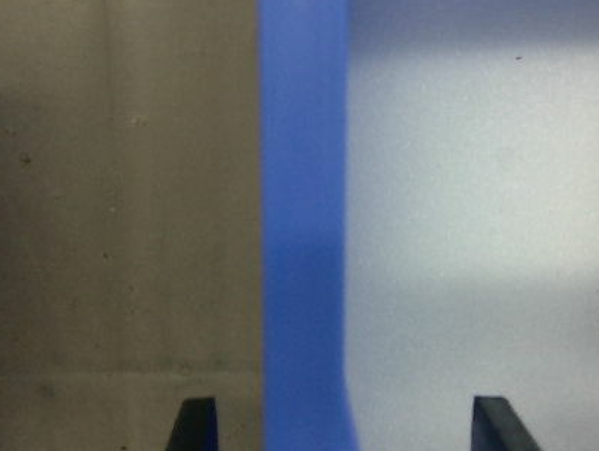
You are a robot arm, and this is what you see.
Depth to the spot at (161,434), please. No need to be exact. Write numbers in words.
Two hundred forty-eight millimetres.

Compute the depth of the spot at (62,439) in camera coordinates. No need to be exact. Write numbers in words.
Two hundred forty-seven millimetres.

Roughly how far is the spot at (109,450) from the spot at (161,434) in the actual scene? No need to be exact. Write numbers in words.
Twenty millimetres.

What's the distance to the spot at (440,344) from the camera position? No need to be exact. Write numbers in words.
Two hundred twenty-nine millimetres.

The spot at (479,62) or the spot at (109,450), farther from camera?
The spot at (109,450).

Does the spot at (58,201) fall at a range of less than 100 millimetres from the camera? Reply YES or NO.
NO.

I'd like the distance from the camera to the spot at (18,235). No need to be exact. Write numbers in words.
Two hundred twenty-nine millimetres.

What's the straight distance from the spot at (440,344) over to the spot at (479,62)? No need to be exact. Write numbers in words.
Ninety-three millimetres.

